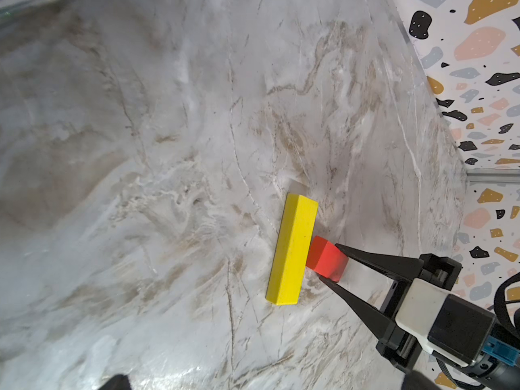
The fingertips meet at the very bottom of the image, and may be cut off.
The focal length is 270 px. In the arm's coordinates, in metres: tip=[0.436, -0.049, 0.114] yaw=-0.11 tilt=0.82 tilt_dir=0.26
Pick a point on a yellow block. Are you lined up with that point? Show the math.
Yellow block: at (300, 213)
Spot straight below the gripper: (150, 296)
Error right in the picture: about 0.124 m
Error up in the picture: about 0.036 m
Picture right, in the arm's axes = (cos(yaw), sin(yaw)) = (cos(-0.11), sin(-0.11)) = (0.994, -0.110)
Picture up, in the arm's axes = (-sin(yaw), cos(yaw)) = (0.110, 0.994)
Move = error right * picture right + error up * picture up = 0.124 * (0.994, -0.110) + 0.036 * (0.110, 0.994) = (0.127, 0.022) m
Goal = tip + move = (0.436, -0.049) + (0.127, 0.022) = (0.563, -0.027) m
Distance to move = sqrt(0.127^2 + 0.022^2) = 0.129 m
Lined up (within 0.02 m)? 0.129 >= 0.02, so no
